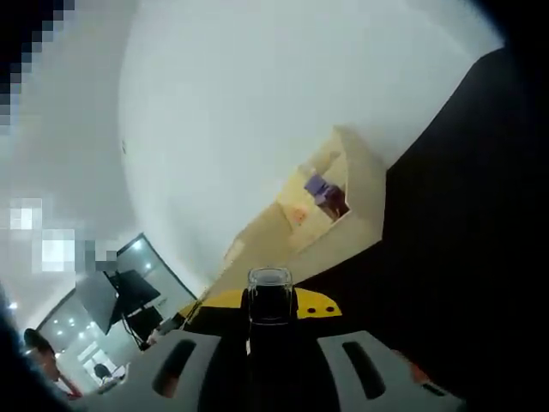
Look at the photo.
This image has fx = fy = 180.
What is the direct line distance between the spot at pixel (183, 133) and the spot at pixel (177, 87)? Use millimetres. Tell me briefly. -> From the spot at pixel (183, 133) to the spot at pixel (177, 87) it is 197 millimetres.
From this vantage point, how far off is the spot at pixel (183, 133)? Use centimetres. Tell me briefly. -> The distance from the camera to the spot at pixel (183, 133) is 61.8 centimetres.
